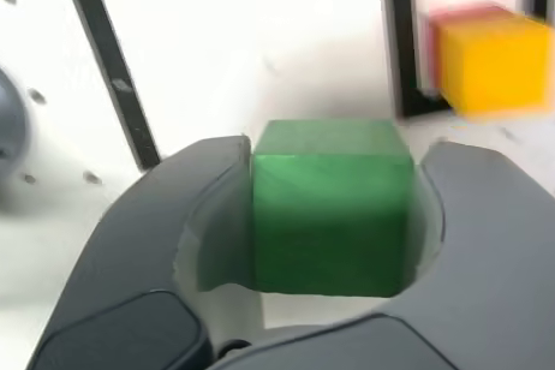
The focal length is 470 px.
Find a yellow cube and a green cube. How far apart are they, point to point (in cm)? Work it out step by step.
Yellow cube: pixel (494, 66), depth ≈ 22.8 cm
Green cube: pixel (332, 178), depth ≈ 10.5 cm
Difference across the image ≈ 11.5 cm
Depth difference = 22.8 − 10.5 = 12.3 cm
Distance = √(difference across the image² + depth difference²) = √(11.5² + 12.3²) = 16.8 cm
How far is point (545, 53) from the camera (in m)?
0.221
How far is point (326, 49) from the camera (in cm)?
29.4
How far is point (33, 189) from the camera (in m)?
0.369
